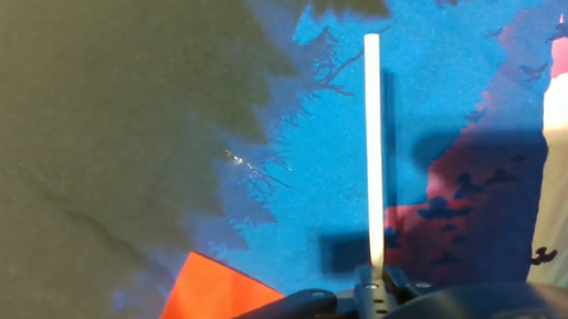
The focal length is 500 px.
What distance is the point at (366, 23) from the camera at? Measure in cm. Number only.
30.8

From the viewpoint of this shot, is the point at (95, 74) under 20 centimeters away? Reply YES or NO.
NO

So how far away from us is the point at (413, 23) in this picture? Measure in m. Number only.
0.306

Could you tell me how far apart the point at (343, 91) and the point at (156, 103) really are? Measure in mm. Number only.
117

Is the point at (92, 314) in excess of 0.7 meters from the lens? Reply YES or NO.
NO

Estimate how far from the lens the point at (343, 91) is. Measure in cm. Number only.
31.0

